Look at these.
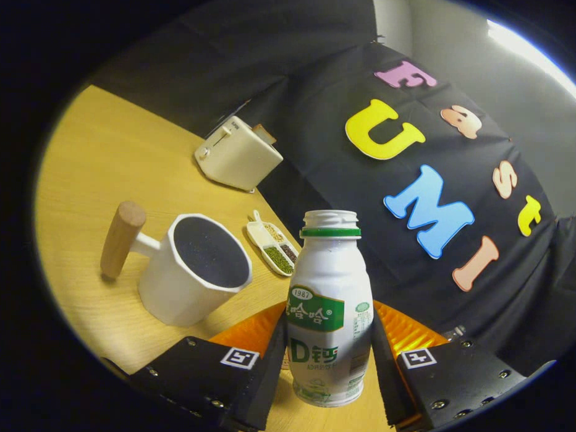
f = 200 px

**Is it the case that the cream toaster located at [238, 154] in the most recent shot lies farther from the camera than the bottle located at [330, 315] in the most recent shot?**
yes

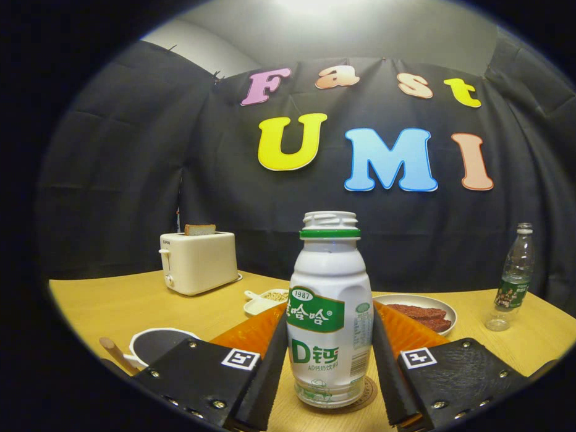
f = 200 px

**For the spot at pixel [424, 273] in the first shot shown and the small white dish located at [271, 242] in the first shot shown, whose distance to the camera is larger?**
the spot at pixel [424, 273] in the first shot shown

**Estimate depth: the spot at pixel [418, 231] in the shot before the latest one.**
64.8 cm

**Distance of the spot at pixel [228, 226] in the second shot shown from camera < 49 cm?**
no

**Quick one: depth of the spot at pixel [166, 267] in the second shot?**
44.0 cm

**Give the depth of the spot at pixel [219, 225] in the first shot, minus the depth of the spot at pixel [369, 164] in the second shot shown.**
-48.7 cm

